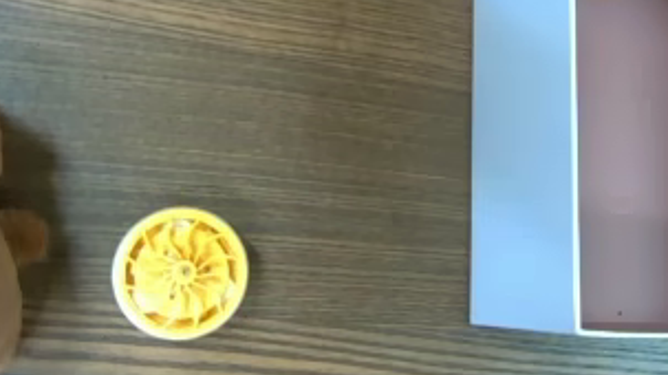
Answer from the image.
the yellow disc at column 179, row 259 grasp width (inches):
2.0
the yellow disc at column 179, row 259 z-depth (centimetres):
27.5
